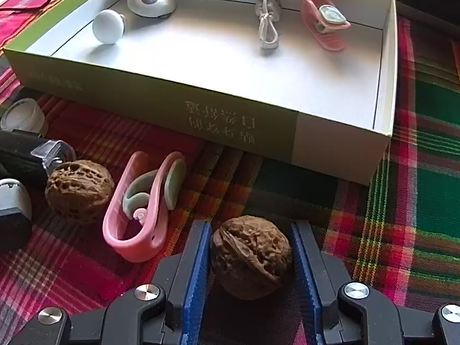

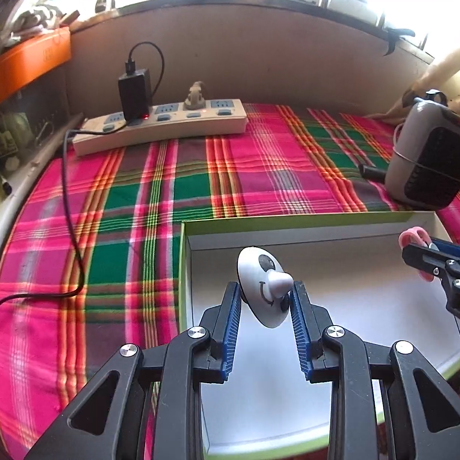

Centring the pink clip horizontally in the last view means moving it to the left.
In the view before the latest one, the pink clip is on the left.
